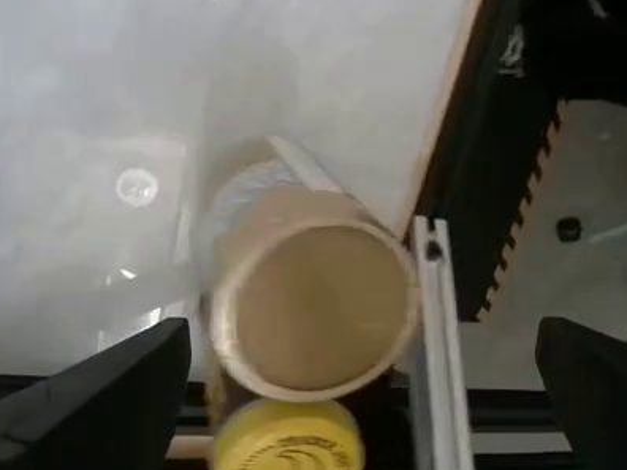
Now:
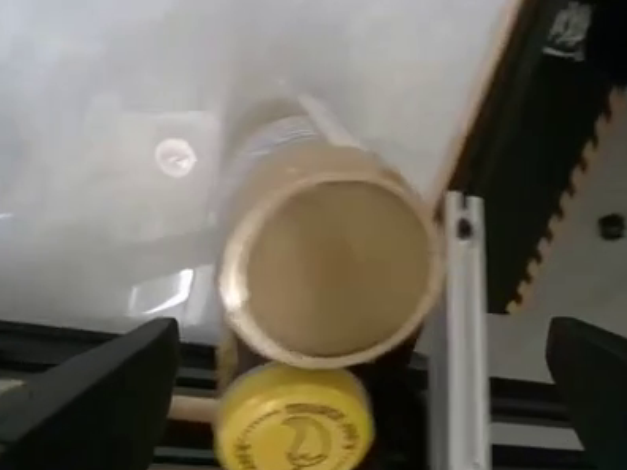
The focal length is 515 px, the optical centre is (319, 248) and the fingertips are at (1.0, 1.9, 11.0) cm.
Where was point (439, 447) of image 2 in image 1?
[426, 463]
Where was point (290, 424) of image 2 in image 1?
[284, 457]
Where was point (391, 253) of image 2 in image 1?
[371, 288]
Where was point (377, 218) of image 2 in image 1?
[357, 257]
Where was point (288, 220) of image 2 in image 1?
[275, 265]
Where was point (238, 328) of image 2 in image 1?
[228, 367]
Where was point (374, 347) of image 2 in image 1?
[360, 377]
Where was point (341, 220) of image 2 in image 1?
[323, 262]
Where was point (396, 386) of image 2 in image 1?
[381, 411]
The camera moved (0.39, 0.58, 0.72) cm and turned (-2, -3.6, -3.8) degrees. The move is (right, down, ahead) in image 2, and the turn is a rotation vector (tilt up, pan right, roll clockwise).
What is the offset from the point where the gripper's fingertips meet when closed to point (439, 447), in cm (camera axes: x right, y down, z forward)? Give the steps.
Match in image 1: (426, 463)
Lens distortion: small
With the camera's turn undone = (426, 463) rotated by (2, 3.6, 3.8) degrees = (444, 453)
Shift in y = 453 - 447 = 6 px, too small to triangulate
Estimated depth ≈ 22.2 cm
Right of the camera = (x - centre x) · depth / focal length = (439 - 319) · 22.2 / 515 = 5.2 cm
Down from the camera = (y - centre y) · depth / focal length = (447 - 248) · 22.2 / 515 = 8.6 cm
From the fingertips = (right, down, depth) - fingertips = (5.2, 8.6, 22.2) - (1.0, 1.9, 11.0) = (4.2, 6.7, 11.2) cm
Between the fingers? no
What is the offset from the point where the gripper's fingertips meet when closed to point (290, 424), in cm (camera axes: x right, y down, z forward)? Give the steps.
Match in image 1: (284, 457)
Lens distortion: small
With the camera's turn undone = (284, 457) rotated by (2, 3.6, 3.8) degrees = (304, 434)
Shift in x = 304 - 290 = 14 px
Pixels from centre = 304 - 319 = -15 px
Depth = (focal length · move right - pixels from centre · move ahead) / shift = (515 · 0.39 - (-15) · 0.72) / 14 = (200.85 - (-10.8)) / 14 = 211.65 / 14 = 15.1 cm
Right of the camera = (x - centre x) · depth / focal length = (290 - 319) · 15.1 / 515 = -0.9 cm
Down from the camera = (y - centre y) · depth / focal length = (424 - 248) · 15.1 / 515 = 5.2 cm
From the fingertips = (right, down, depth) - fingertips = (-0.9, 5.2, 15.1) - (1.0, 1.9, 11.0) = (-1.9, 3.3, 4.1) cm
Between the fingers? no
